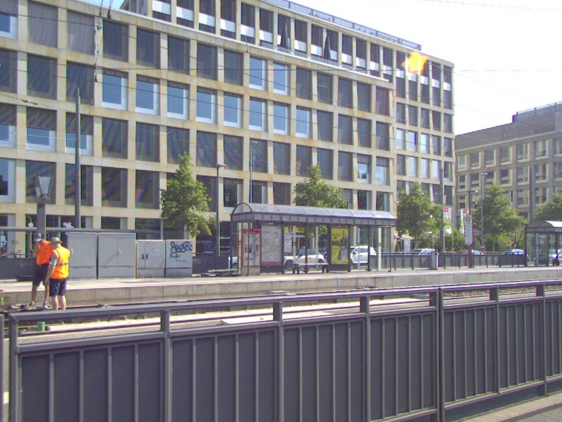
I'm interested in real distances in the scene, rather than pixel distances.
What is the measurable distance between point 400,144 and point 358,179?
2479cm

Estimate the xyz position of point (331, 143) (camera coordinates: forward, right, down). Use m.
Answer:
(48.39, 5.07, -6.65)

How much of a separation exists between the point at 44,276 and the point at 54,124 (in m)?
26.0

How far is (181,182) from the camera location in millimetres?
29691

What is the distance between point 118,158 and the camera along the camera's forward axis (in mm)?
34614

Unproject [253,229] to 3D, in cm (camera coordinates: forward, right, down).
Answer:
(1993, -124, 77)

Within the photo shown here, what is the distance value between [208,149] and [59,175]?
42.6 ft

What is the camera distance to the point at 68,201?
105ft

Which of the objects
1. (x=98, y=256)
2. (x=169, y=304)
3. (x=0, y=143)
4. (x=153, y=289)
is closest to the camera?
(x=169, y=304)

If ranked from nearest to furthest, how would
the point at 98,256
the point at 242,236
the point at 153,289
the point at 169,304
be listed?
the point at 169,304
the point at 153,289
the point at 98,256
the point at 242,236

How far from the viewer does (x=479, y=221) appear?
5348 centimetres

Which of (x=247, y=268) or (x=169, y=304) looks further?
(x=247, y=268)

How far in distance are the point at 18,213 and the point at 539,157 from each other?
79131 mm

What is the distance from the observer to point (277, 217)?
21410 millimetres

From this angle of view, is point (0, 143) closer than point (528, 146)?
Yes

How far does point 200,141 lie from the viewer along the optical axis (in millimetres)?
39171

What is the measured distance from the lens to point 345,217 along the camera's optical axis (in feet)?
70.1

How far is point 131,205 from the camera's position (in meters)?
35.1

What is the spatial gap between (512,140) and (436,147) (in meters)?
16.9

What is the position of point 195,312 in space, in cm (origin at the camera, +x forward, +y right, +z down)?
(1064, -205, 232)

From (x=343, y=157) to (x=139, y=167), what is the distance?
2251cm

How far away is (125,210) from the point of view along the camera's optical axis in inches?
1367
